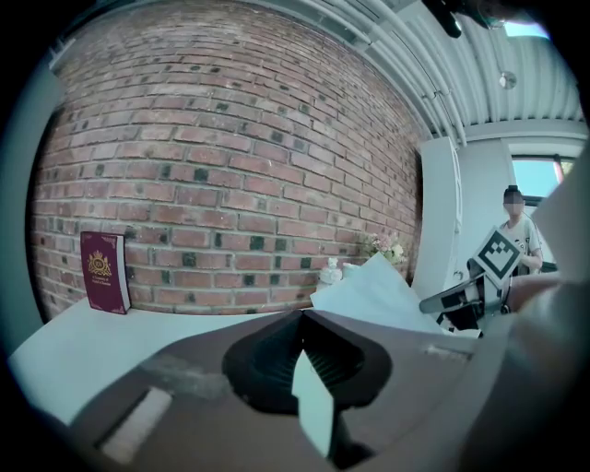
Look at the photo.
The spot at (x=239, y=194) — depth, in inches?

14.5 inches

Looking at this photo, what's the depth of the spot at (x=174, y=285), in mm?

306 millimetres

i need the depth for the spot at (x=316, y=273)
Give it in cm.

51.5 centimetres

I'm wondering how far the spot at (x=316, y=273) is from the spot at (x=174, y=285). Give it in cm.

46.9 centimetres

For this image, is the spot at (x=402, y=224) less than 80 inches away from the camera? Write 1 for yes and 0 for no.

1

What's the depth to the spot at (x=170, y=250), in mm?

297 millimetres

